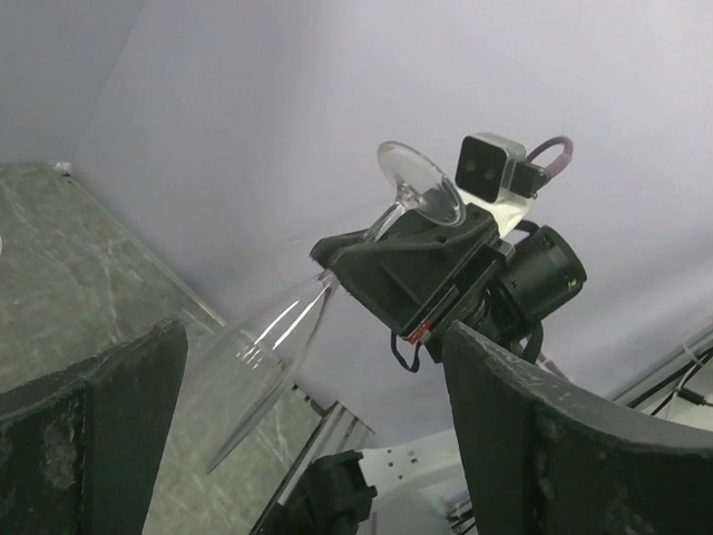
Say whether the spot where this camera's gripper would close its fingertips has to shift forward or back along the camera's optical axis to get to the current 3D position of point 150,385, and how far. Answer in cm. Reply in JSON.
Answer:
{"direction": "back", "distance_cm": 3.2}

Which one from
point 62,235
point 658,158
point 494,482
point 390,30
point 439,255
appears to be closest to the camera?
point 494,482

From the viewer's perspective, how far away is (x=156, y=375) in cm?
12.0

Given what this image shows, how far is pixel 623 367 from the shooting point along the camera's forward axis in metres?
0.741

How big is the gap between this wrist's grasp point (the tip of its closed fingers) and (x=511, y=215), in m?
0.241

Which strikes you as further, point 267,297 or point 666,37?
point 267,297

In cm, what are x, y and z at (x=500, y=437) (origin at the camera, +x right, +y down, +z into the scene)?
(2.9, 3.5, 9.9)

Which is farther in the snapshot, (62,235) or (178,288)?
(178,288)

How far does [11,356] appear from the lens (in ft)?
1.833

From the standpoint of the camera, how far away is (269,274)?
0.868 metres

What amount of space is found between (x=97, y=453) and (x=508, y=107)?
2.318ft

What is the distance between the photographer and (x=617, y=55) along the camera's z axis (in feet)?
2.097

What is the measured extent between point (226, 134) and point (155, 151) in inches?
6.07

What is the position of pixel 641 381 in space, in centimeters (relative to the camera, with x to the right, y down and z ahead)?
(41.9, 16.9, 72.4)

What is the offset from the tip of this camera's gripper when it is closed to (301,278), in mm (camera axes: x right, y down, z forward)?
(-85, 0, 701)

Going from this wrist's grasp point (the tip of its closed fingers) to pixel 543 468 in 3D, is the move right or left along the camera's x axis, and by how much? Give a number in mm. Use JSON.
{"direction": "right", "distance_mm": 44}

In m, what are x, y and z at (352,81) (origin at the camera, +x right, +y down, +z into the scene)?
(-0.007, -0.285, 0.740)

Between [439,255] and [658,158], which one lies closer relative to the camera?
[439,255]

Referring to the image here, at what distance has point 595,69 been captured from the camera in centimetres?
65.0

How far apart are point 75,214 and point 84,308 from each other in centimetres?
22.4

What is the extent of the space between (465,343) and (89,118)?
3.202 feet

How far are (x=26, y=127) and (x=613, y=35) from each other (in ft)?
2.961

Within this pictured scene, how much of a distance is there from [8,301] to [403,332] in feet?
1.884

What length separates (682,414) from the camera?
0.673 meters

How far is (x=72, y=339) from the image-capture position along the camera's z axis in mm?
631

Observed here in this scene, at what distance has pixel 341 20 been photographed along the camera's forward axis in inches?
28.38

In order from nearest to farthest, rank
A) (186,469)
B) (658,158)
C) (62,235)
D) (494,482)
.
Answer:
(494,482), (186,469), (658,158), (62,235)
